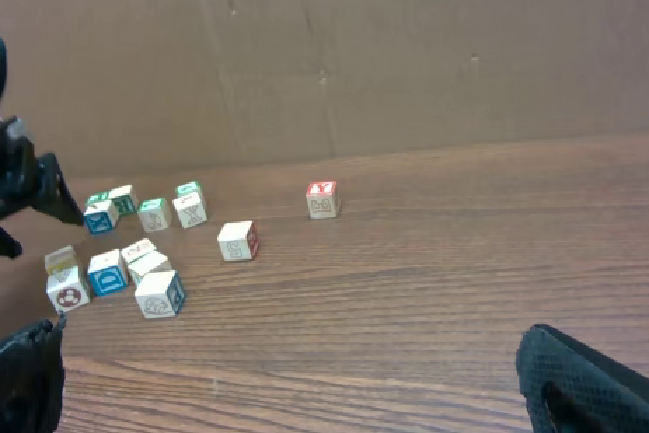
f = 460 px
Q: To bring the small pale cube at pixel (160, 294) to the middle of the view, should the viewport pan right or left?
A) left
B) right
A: A) left
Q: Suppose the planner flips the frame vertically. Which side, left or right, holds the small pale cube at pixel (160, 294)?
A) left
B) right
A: A) left
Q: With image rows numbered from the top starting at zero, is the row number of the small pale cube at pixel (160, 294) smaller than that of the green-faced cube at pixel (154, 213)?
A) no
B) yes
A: A) no
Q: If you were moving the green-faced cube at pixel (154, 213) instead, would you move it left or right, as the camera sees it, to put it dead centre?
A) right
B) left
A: A) right
